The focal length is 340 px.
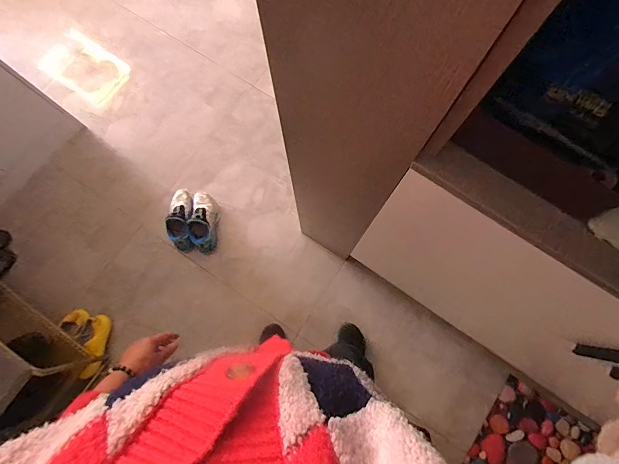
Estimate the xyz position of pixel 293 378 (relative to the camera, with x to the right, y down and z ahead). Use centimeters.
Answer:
(-1.3, 12.1, 28.8)

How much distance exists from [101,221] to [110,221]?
0.040m

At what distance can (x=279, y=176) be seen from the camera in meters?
1.528

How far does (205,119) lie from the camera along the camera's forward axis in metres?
1.616

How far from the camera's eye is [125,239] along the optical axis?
1.509 metres

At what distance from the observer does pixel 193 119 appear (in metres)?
1.623

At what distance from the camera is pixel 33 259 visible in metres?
1.501

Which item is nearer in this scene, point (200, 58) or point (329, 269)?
point (329, 269)

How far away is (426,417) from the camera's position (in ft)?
4.521

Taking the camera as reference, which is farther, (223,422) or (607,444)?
(607,444)

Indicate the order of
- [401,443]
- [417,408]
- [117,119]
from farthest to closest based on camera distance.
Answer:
[117,119] > [417,408] > [401,443]

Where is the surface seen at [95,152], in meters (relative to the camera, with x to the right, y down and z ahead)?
(-0.971, -0.362, 1.579)

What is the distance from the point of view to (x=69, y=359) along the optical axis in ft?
4.104

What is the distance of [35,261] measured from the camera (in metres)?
1.500

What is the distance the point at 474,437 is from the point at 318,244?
94.9 cm

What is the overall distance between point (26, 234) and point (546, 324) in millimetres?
2062

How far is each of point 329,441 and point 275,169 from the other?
54.35 inches

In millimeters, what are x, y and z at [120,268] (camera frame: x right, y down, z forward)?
(-803, 154, 1492)

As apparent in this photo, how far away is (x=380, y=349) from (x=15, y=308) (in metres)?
1.329

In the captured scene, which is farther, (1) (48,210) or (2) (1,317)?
(1) (48,210)

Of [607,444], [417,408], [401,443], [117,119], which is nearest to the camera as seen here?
[401,443]

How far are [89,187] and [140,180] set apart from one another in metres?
0.231

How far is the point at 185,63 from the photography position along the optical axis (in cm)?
172.6
